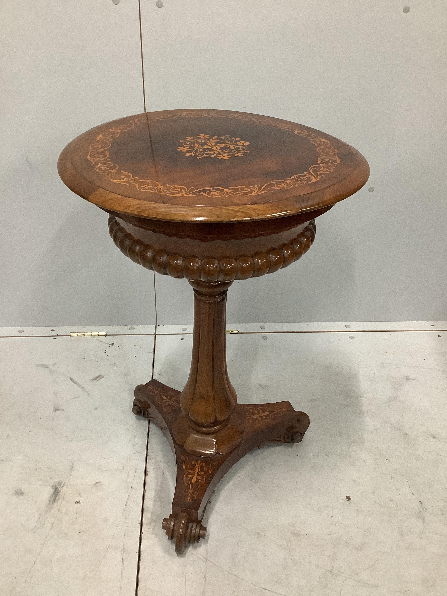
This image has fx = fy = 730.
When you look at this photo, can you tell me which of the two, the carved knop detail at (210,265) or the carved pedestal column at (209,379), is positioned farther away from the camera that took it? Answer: The carved pedestal column.
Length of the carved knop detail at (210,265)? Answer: 290 mm.
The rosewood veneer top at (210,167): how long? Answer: 484 mm.
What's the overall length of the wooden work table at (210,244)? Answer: 690 mm.
